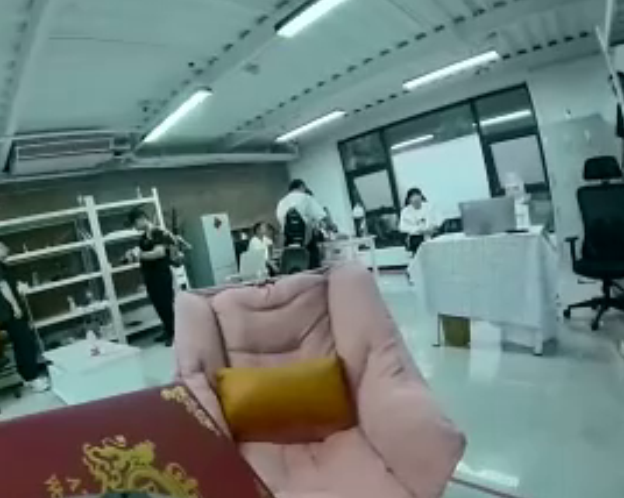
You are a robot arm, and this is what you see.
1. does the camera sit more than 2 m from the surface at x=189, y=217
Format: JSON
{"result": true}
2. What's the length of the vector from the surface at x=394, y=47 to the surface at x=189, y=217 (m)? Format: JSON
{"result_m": 3.61}
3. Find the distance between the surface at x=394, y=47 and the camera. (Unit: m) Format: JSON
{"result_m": 4.40}
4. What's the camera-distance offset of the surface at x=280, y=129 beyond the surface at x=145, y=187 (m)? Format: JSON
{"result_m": 0.83}
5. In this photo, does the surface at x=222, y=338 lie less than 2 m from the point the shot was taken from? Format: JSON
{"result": true}
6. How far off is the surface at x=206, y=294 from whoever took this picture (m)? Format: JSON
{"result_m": 1.16}
